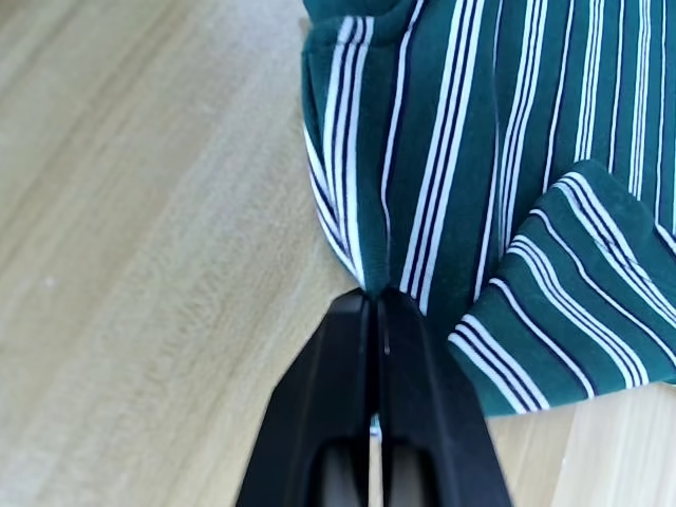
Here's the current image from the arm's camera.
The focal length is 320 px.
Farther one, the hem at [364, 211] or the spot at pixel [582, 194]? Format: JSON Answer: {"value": "spot at pixel [582, 194]"}
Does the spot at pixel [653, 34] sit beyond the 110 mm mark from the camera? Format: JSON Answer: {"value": true}
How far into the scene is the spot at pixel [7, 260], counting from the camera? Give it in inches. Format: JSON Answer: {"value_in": 2.8}
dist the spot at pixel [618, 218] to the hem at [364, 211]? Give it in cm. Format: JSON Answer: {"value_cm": 11.6}
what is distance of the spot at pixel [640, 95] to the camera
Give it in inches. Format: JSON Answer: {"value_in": 6.5}
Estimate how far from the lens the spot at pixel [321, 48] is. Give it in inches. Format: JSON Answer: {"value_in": 3.8}
